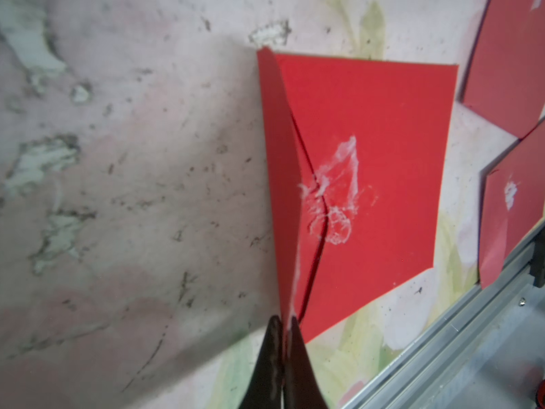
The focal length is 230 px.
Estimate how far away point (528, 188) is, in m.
0.196
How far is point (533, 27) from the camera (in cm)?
13.7
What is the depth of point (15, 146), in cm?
5.5
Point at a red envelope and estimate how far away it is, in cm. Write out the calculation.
Pixel: (358, 117)
Edge pixels: (332, 325), (357, 60)
Apparent span = sqrt((357 - 332)^2 + (325 - 60)^2) = 266 px
Actual span: about 11.7 cm
Distance = focal length * actual span / apparent span = 230 * 11.7 / 266 = 10.1 cm
